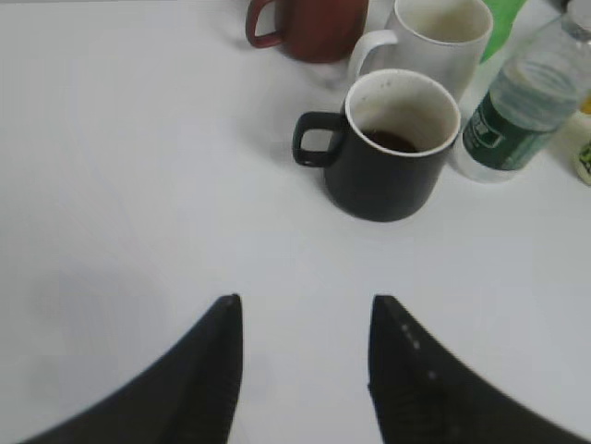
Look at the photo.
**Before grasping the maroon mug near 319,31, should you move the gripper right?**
yes

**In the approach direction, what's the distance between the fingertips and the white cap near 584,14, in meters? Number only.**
0.192

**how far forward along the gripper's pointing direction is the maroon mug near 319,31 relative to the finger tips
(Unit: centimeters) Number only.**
35.0

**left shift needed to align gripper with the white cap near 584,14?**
no

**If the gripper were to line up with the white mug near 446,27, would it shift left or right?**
right

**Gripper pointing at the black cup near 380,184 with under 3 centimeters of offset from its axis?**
no

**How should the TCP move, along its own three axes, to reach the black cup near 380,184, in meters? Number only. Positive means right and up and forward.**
0.057, -0.027, 0.212

